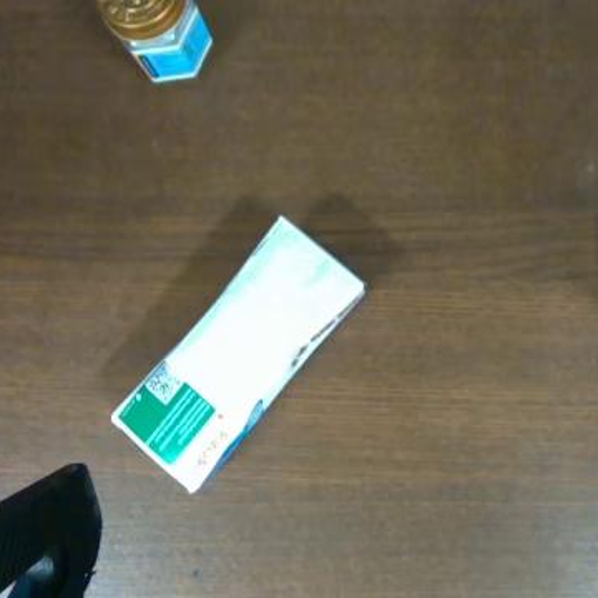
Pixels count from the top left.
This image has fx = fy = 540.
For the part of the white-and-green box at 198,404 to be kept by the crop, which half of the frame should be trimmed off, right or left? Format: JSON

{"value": "right"}

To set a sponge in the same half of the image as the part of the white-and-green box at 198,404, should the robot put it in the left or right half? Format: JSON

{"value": "left"}

